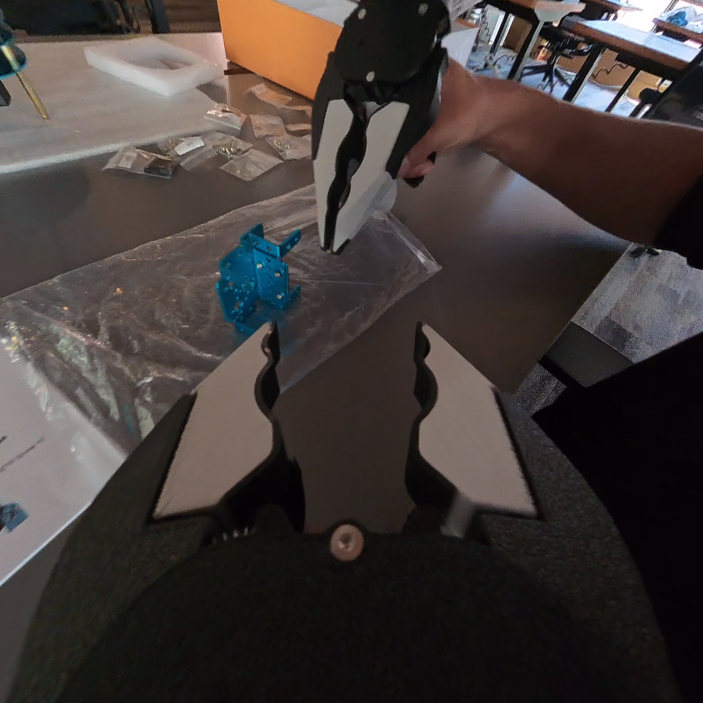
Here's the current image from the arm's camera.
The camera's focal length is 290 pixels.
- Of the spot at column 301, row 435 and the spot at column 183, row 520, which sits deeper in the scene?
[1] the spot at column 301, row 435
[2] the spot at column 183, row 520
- 1
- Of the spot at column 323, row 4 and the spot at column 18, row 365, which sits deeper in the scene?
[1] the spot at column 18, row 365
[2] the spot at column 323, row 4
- 2
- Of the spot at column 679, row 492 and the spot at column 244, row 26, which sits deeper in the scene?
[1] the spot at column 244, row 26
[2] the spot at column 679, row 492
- 1
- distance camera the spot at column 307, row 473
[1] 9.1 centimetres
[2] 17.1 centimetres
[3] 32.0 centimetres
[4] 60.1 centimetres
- 2
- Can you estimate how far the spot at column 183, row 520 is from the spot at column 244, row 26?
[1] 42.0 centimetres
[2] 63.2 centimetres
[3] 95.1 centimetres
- 2
